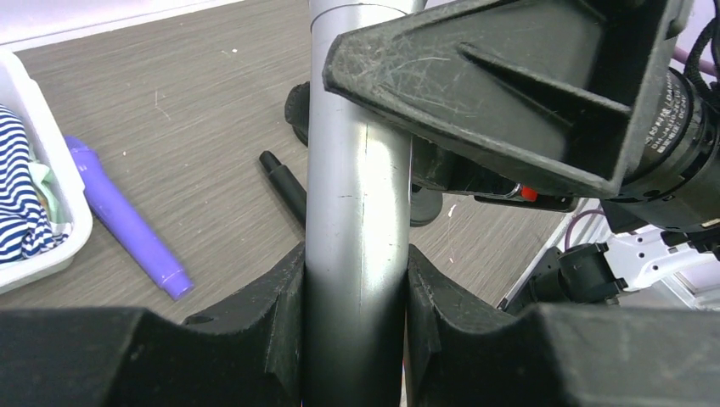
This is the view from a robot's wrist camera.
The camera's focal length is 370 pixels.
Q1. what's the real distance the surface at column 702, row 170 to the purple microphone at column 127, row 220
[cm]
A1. 47.9 centimetres

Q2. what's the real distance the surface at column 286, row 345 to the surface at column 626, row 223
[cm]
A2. 20.4 centimetres

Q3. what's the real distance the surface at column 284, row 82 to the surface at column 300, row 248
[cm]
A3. 55.0 centimetres

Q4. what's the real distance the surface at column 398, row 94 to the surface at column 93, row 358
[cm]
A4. 7.8 centimetres

